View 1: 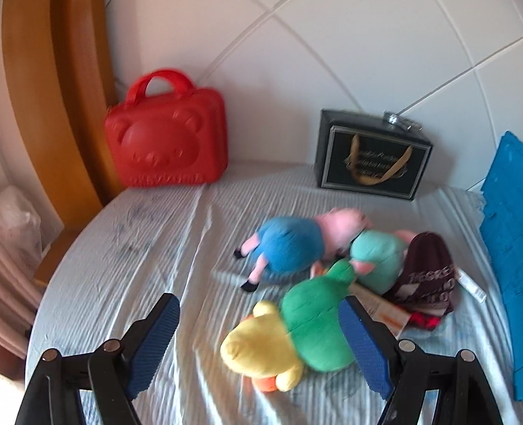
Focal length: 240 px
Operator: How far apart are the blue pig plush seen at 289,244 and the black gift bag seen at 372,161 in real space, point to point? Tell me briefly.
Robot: Looks like 33.9 cm.
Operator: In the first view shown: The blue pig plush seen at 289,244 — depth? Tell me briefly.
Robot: The camera is 32.9 cm from the blue pig plush seen at 289,244.
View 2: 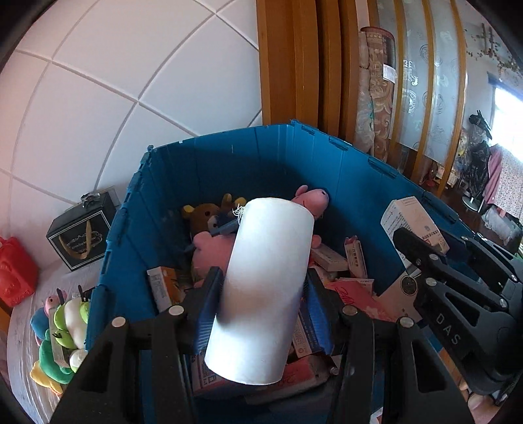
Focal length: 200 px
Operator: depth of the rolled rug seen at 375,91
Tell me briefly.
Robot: The camera is 77.9 cm from the rolled rug seen at 375,91.
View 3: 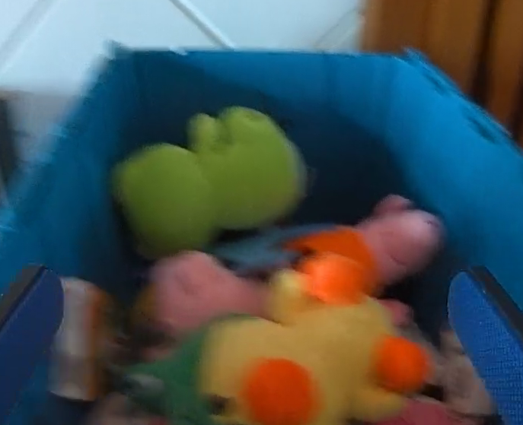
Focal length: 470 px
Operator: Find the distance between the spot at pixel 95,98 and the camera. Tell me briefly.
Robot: It's about 42.9 cm away.
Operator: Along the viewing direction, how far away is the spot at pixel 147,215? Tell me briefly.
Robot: I'd say 47.7 cm.
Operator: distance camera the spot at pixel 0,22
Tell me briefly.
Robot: The depth is 64.3 cm.
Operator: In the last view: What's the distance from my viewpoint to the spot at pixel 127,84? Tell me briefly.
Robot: It's 54.6 cm away.
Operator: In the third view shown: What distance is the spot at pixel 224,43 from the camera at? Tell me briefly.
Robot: The depth is 78.2 cm.
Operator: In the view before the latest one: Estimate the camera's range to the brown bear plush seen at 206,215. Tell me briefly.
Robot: Maybe 51.5 cm.
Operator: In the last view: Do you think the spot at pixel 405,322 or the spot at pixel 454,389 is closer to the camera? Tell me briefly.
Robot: It looks like the spot at pixel 454,389 is nearer.
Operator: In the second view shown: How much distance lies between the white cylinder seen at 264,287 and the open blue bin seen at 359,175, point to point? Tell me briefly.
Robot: roughly 31.3 cm
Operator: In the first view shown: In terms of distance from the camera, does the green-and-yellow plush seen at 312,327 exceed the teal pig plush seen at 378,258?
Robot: Nope.
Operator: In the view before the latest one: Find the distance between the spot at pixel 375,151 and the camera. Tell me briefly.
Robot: The spot at pixel 375,151 sits about 97.9 cm away.
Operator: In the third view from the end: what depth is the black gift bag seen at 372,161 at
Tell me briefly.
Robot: I'd estimate 51.7 cm.
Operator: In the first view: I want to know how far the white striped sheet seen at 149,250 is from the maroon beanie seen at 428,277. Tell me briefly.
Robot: approx 51.9 cm
